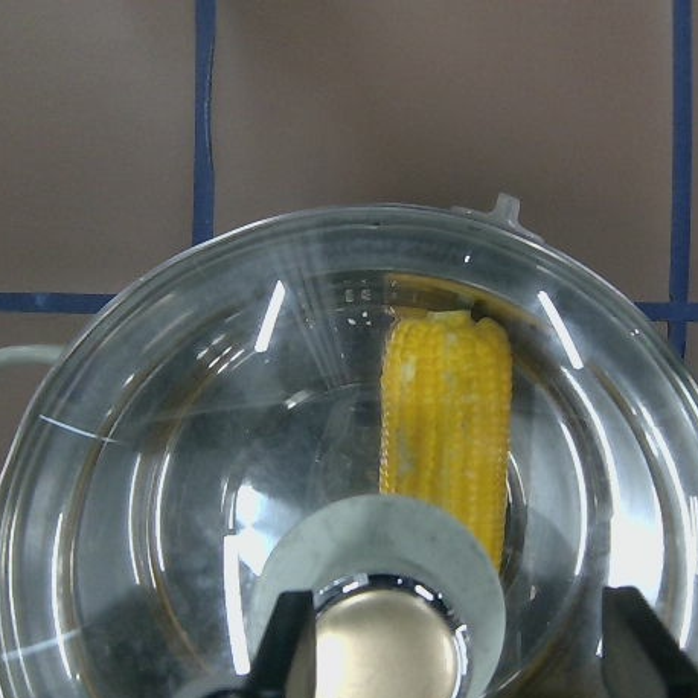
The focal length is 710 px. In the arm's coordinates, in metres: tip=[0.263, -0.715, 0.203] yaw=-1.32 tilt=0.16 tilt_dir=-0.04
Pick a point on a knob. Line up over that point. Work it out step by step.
Knob: at (386, 654)
Going straight down, the gripper lands at: (454, 616)
Gap right in the picture ~ -0.015 m
Gap up in the picture ~ -0.007 m
Picture right, in the arm's axes = (cos(yaw), sin(yaw)) = (cos(-1.32), sin(-1.32)) = (0.248, -0.969)
Picture up, in the arm's axes = (-sin(yaw), cos(yaw)) = (0.969, 0.248)
Move = gap right * picture right + gap up * picture up = -0.015 * (0.248, -0.969) + (-0.007) * (0.969, 0.248) = (-0.011, 0.013) m
Target = tip + move = (0.263, -0.715) + (-0.011, 0.013) = (0.252, -0.702) m
Distance to move = sqrt((-0.011)**2 + 0.013**2) = 0.017 m
Already lined up (within 0.02 m)? 0.017 < 0.02, so yes
